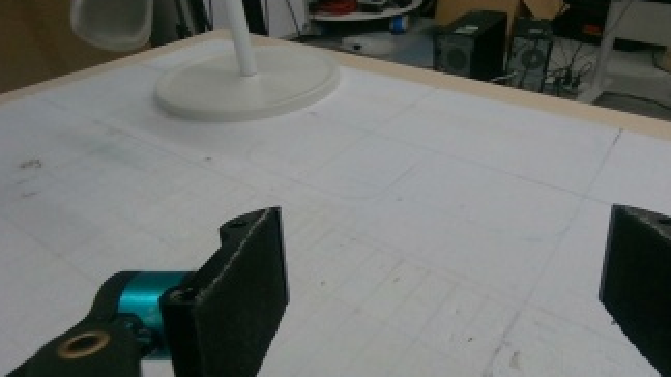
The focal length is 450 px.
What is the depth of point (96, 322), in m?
0.067
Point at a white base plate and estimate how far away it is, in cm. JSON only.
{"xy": [203, 90], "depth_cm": 49.4}
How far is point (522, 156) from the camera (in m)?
0.389
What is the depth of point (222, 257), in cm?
8.0
